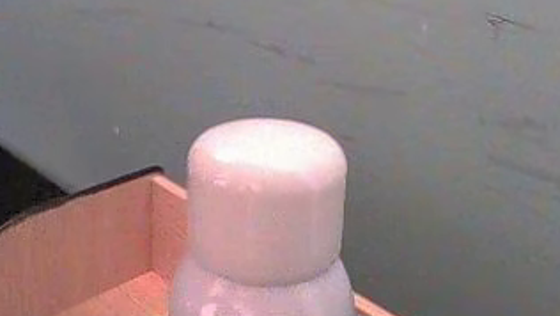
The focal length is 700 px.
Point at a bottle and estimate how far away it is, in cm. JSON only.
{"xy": [259, 311], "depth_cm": 13.6}
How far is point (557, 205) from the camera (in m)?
0.29
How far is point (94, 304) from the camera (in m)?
0.33
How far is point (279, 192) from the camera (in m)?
0.13
